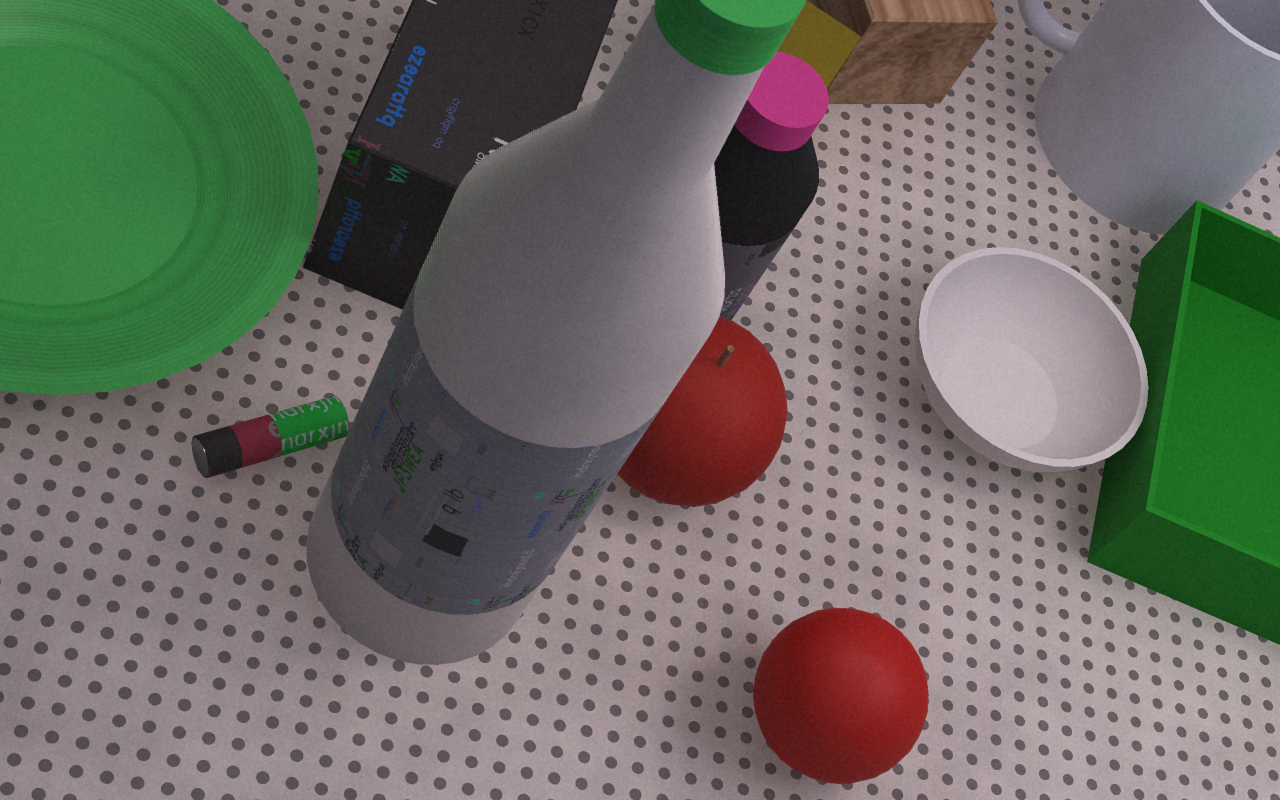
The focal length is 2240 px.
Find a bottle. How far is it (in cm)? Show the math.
Location: (539, 343)
Opposite edges: (428, 253), (686, 369)
Apparent size = √((686 - 428)² + (369 - 253)²) = 283 px
Actual size ≈ 7.3 cm
Distance = focal length × actual size / apparent size = 2240 × 7.3 / 283 = 57.8 cm
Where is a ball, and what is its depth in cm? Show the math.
Location: (841, 695)
Opposite edges: (753, 696), (928, 696)
Apparent size = 928 - 753 = 175 px
Actual size ≈ 5.6 cm
Distance = focal length × actual size / apparent size = 2240 × 5.6 / 175 = 71.7 cm
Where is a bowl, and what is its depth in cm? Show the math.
Location: (1029, 361)
Opposite edges: (938, 272), (1116, 450)
Apparent size = √((1116 - 938)² + (450 - 272)²) = 252 px
Actual size ≈ 9.1 cm
Distance = focal length × actual size / apparent size = 2240 × 9.1 / 252 = 80.9 cm
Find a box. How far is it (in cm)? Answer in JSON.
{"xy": [445, 124], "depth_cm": 72.7}
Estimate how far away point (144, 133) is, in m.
0.78
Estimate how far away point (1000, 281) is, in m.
0.85
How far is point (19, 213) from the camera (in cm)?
74.4
